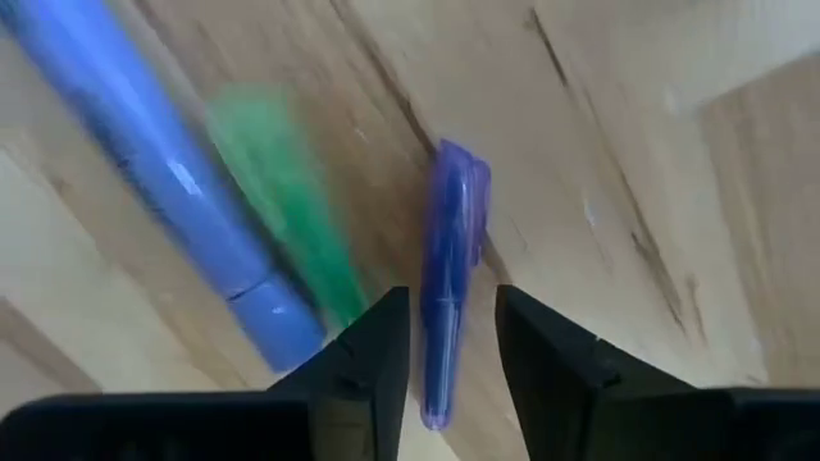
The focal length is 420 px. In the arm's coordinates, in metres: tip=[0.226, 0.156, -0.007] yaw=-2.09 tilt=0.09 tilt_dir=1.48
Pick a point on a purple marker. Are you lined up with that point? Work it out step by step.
Purple marker: at (449, 275)
Spot straight below the gripper: (458, 301)
Offset right in the image ≈ -0.003 m
Offset up in the image ≈ 0.009 m
Image right, in the arm's axes = (cos(yaw), sin(yaw)) = (cos(-2.09), sin(-2.09)) = (-0.496, -0.868)
Image up, in the arm's axes = (-sin(yaw), cos(yaw)) = (0.868, -0.496)
Move = offset right × image right + offset up × image up = -0.003 × (-0.496, -0.868) + 0.009 × (0.868, -0.496) = (0.009, -0.002) m
Goal = tip + move = (0.226, 0.156) + (0.009, -0.002) = (0.235, 0.154) m
Length of the move = √(0.009² + (-0.002)²) = 0.009 m
Lined up (within 0.02 m)? 0.009 < 0.02, so yes
